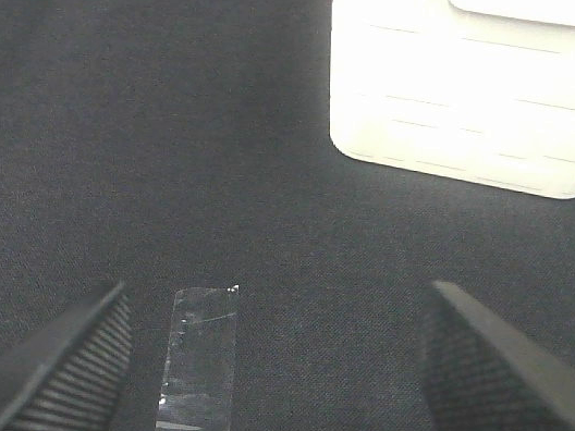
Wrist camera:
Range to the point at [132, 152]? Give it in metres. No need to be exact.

0.44 m

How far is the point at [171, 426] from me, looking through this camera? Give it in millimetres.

327 mm

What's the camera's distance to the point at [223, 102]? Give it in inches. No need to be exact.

19 in

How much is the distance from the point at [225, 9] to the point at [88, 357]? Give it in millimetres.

513 mm

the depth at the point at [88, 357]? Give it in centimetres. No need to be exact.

10 cm

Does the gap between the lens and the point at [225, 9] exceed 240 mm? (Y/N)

Y

